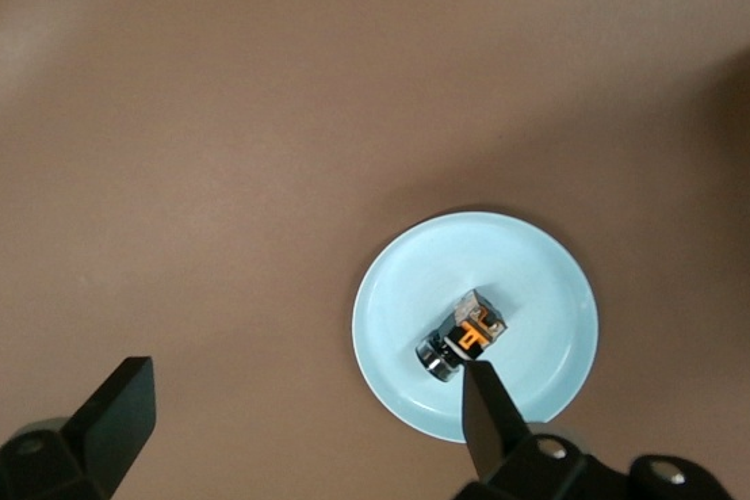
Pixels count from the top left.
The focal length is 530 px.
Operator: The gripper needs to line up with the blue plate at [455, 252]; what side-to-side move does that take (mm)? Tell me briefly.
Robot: It comes to 99 mm to the right.
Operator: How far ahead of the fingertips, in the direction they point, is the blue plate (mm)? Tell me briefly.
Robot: That'd be 245 mm.
